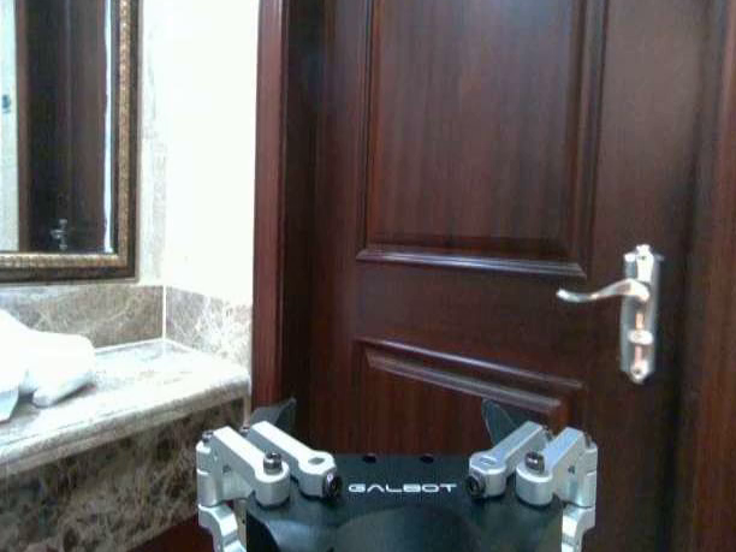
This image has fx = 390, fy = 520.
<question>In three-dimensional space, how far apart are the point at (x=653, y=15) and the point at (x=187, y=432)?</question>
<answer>920 mm.</answer>
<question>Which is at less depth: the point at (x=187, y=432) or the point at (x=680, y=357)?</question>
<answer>The point at (x=680, y=357).</answer>
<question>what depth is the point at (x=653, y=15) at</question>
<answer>539 mm.</answer>
